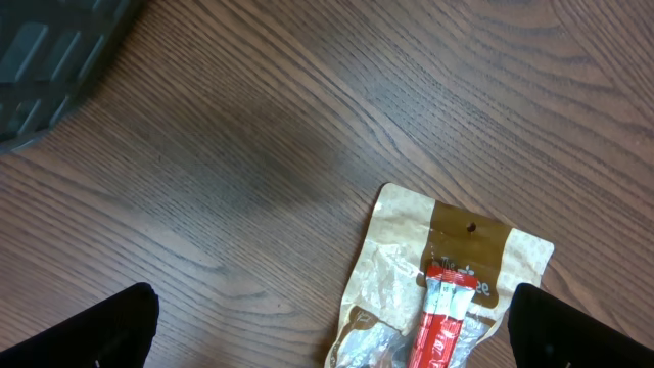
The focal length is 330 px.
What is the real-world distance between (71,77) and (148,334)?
0.540ft

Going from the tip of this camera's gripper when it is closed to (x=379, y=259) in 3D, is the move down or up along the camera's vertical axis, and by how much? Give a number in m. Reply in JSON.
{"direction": "down", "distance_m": 0.021}

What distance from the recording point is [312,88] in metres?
0.223

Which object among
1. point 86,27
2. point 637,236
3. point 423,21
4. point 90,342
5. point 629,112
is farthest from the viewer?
point 637,236

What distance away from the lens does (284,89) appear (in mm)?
222

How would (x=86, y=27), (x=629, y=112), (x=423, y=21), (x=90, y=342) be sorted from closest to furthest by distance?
(x=90, y=342) < (x=86, y=27) < (x=423, y=21) < (x=629, y=112)

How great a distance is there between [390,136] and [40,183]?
24.6cm

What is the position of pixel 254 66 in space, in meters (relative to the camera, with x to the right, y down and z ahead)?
(-0.048, -0.077, 0.216)

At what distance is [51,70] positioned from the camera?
6.33 inches

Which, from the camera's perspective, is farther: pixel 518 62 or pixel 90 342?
pixel 518 62

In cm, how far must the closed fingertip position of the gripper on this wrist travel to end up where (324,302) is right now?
18.3

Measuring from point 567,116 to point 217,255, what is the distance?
0.279 m

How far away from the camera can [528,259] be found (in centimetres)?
26.6

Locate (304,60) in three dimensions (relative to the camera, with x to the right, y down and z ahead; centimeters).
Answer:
(-1.6, -8.2, 21.7)

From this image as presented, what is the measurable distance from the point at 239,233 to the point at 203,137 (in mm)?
74

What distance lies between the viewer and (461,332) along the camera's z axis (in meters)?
0.257

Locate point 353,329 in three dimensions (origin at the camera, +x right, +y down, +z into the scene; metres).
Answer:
(0.020, 0.116, 0.266)

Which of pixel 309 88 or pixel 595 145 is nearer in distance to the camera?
pixel 309 88

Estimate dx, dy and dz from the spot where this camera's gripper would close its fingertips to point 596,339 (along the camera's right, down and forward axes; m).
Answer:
(0.054, -0.003, -0.031)

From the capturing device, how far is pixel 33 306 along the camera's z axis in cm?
25.3

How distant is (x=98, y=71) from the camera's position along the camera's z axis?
0.206 m

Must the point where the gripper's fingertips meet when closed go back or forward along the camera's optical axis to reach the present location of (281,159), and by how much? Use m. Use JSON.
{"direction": "forward", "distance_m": 0.139}

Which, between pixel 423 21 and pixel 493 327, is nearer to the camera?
pixel 423 21

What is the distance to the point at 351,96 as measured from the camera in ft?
0.741

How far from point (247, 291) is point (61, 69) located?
7.32 inches

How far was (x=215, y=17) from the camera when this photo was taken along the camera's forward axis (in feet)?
0.678

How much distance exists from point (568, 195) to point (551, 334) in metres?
0.235
